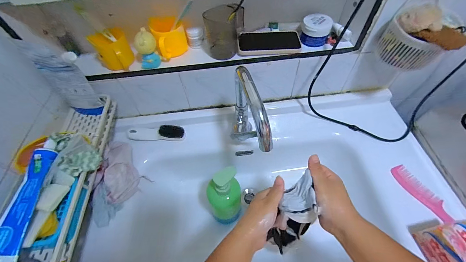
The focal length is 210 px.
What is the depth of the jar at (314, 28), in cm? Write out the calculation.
Endpoints: (316, 13), (316, 47)
True size: about 8.1 cm
Apparent size = 47 - 13 = 34 px
Distance = focal length * true size / apparent size = 210 * 8.1 / 34 = 50.0 cm
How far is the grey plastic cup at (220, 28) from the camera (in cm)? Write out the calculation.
Endpoints: (223, 4), (223, 60)
True size: about 13.1 cm
Apparent size = 60 - 4 = 56 px
Distance = focal length * true size / apparent size = 210 * 13.1 / 56 = 49.1 cm
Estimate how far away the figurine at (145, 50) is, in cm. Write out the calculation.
Endpoints: (140, 27), (153, 69)
True size: about 9.8 cm
Apparent size = sqrt((153 - 140)^2 + (69 - 27)^2) = 44 px
Distance = focal length * true size / apparent size = 210 * 9.8 / 44 = 46.8 cm
